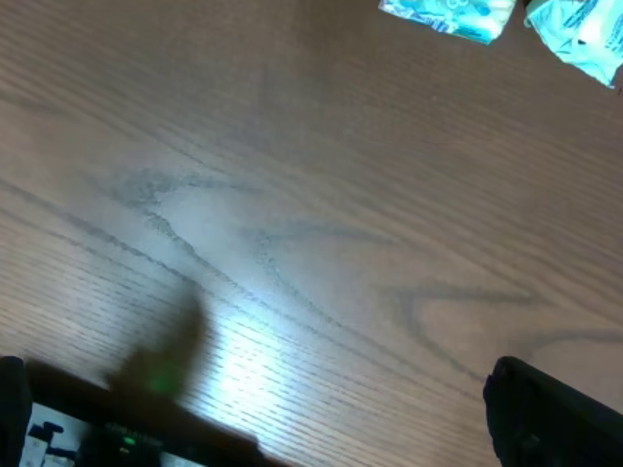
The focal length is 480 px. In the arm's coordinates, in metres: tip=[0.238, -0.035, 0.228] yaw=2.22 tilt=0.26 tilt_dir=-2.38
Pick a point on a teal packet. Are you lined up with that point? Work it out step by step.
Teal packet: at (585, 6)
Where the gripper would land: (260, 200)
Gap right in the picture ≈ 0.176 m
Gap up in the picture ≈ 0.118 m
Picture right, in the arm's axes = (cos(yaw), sin(yaw)) = (cos(2.22), sin(2.22)) = (-0.605, 0.797)
Picture up, in the arm's axes = (-sin(yaw), cos(yaw)) = (-0.797, -0.605)
Move = gap right × picture right + gap up × picture up = 0.176 × (-0.605, 0.797) + 0.118 × (-0.797, -0.605) = (-0.201, 0.069) m
Target = tip + move = (0.238, -0.035) + (-0.201, 0.069) = (0.037, 0.034) m
Distance to move = √((-0.201)² + 0.069²) = 0.213 m
Lined up (within 0.02 m)? 0.213 ≥ 0.02, so no
